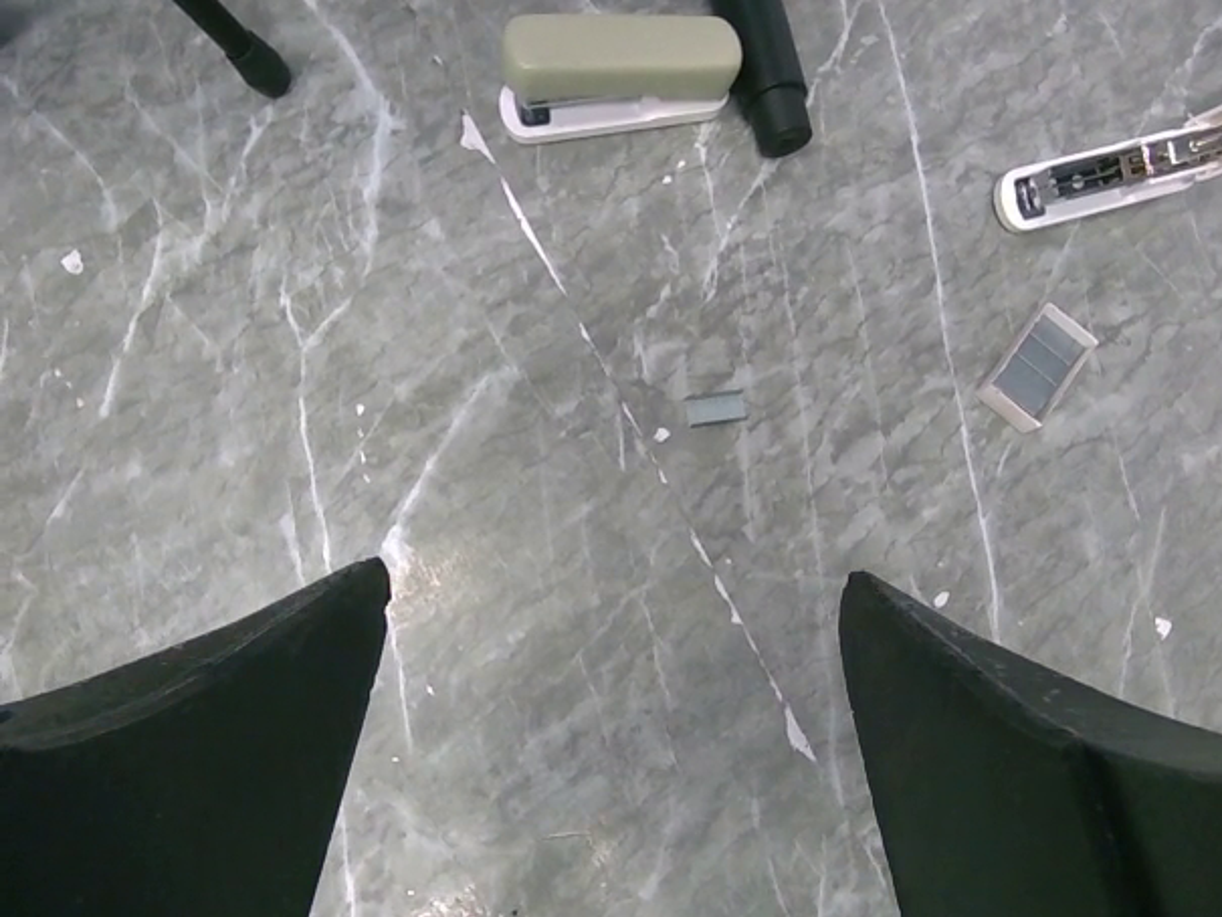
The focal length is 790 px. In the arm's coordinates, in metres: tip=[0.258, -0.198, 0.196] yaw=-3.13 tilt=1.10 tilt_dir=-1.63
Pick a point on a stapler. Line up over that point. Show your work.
Stapler: pixel (586, 75)
Spot straight below the gripper: (573, 625)
Gap right in the image ≈ -0.004 m
Gap up in the image ≈ 0.222 m
Image right, in the arm's axes = (cos(yaw), sin(yaw)) = (cos(-3.13), sin(-3.13)) = (-1.000, -0.012)
Image up, in the arm's axes = (-sin(yaw), cos(yaw)) = (0.012, -1.000)
Move = gap right × image right + gap up × image up = -0.004 × (-1.000, -0.012) + 0.222 × (0.012, -1.000) = (0.007, -0.222) m
Goal = tip + move = (0.258, -0.198) + (0.007, -0.222) = (0.265, -0.420) m
Length of the move = √(0.007² + (-0.222)²) = 0.222 m
Lined up before moving (within 0.02 m)? 0.222 ≥ 0.02, so no
